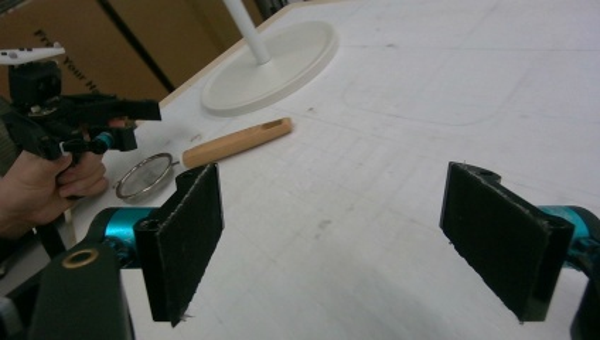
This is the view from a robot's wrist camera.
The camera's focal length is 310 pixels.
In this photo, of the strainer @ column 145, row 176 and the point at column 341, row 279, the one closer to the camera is the point at column 341, row 279.
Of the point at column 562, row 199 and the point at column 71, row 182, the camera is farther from the point at column 71, row 182.
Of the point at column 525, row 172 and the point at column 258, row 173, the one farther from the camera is the point at column 258, row 173.
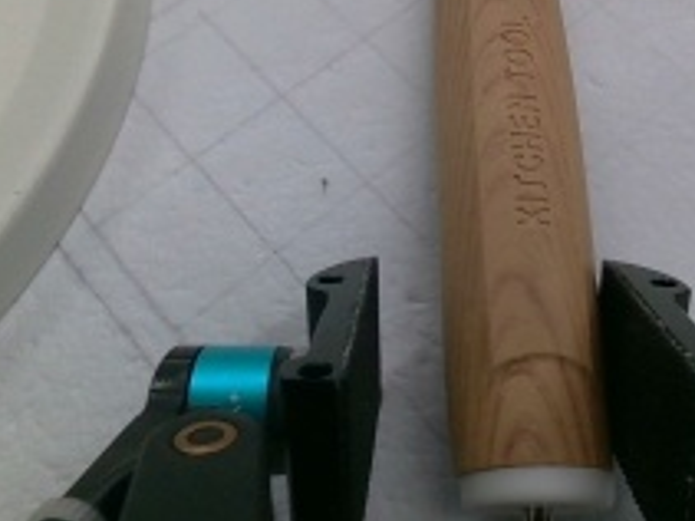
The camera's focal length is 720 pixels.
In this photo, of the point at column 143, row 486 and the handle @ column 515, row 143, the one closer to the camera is the point at column 143, row 486.
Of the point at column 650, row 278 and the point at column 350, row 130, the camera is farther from the point at column 350, row 130.
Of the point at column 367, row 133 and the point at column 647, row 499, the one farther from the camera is the point at column 367, row 133.
